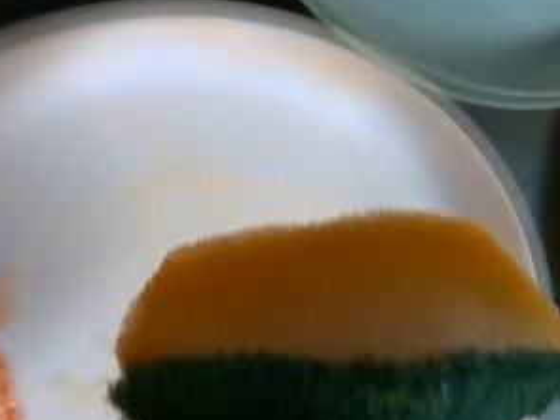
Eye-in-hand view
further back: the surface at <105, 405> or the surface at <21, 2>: The surface at <105, 405>
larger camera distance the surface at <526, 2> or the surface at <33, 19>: The surface at <526, 2>
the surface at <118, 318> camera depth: 7 inches
